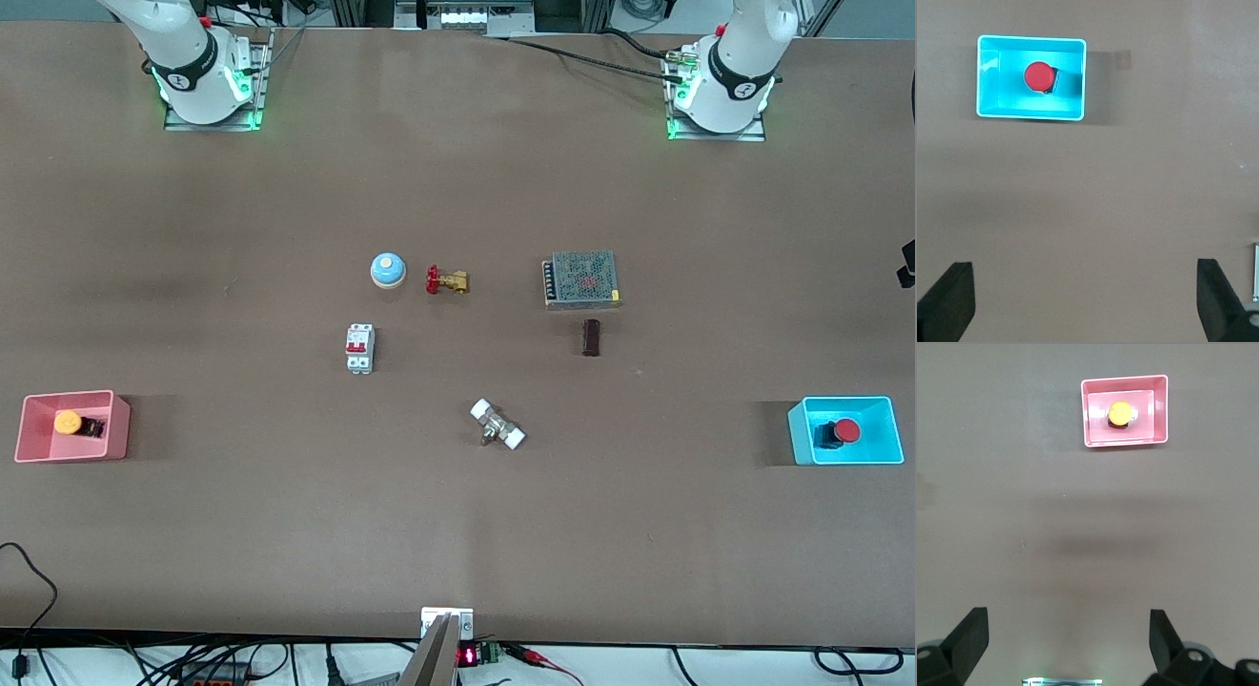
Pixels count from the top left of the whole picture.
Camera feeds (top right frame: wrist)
Input: Looking at the image, how far left or right of the fingertips is the red button at (1039, 77)? Round it.
Output: 3 inches left or so.
Input: Teleop check — nudging the hand 6 inches forward, would it still be short of the red button at (1039, 77)? True or false?
Output: true
